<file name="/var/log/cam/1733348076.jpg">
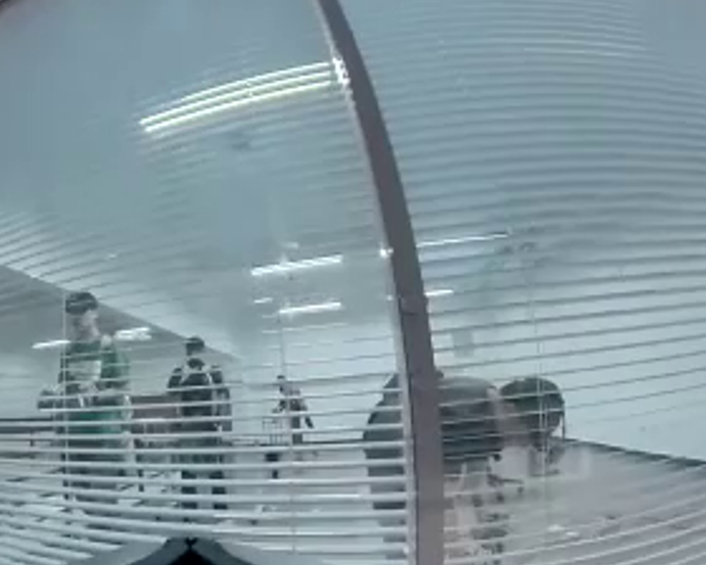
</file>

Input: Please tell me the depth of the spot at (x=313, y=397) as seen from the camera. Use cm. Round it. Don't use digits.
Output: Forty-five centimetres
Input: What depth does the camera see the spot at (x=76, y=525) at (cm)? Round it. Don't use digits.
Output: Thirty-eight centimetres
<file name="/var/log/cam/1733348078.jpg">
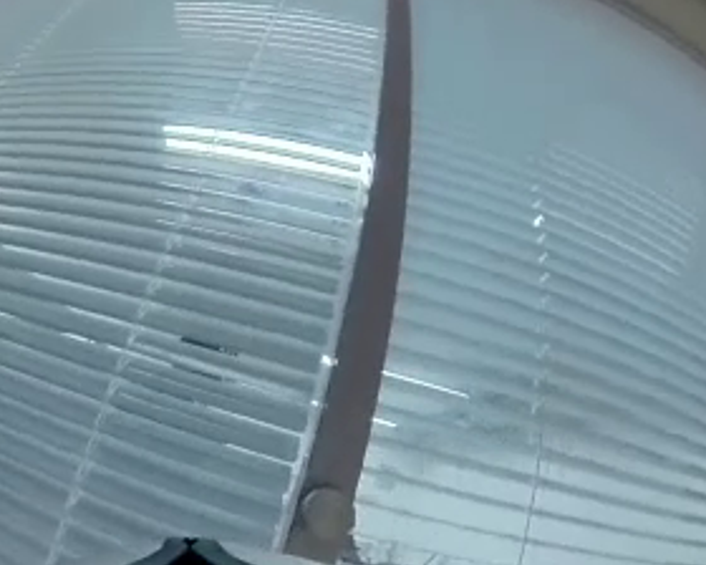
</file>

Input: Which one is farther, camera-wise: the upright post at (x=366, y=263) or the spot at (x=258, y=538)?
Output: The upright post at (x=366, y=263)
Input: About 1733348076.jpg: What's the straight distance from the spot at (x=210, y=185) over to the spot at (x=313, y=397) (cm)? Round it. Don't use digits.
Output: Thirty-three centimetres
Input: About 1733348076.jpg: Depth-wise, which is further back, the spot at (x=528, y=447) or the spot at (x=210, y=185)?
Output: The spot at (x=210, y=185)
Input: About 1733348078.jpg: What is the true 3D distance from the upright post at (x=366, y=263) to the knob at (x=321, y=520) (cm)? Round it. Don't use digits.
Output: Eighteen centimetres
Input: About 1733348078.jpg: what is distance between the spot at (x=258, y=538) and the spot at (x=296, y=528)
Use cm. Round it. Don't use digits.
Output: Two centimetres
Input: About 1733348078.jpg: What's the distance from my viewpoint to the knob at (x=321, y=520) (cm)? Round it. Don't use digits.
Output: Twenty centimetres
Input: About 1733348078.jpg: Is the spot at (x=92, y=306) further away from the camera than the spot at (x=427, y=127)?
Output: Nope
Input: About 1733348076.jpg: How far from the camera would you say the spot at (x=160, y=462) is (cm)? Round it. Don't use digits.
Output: Forty-two centimetres
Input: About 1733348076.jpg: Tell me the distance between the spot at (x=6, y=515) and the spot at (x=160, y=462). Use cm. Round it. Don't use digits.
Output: Thirty-three centimetres
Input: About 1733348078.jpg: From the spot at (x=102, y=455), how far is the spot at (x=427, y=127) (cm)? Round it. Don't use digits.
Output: Forty centimetres
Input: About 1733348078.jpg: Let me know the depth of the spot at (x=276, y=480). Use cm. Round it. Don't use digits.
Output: Twenty-one centimetres
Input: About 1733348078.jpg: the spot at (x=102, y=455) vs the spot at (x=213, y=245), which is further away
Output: The spot at (x=213, y=245)
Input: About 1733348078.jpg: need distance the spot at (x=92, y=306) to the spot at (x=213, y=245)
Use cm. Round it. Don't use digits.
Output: Eleven centimetres
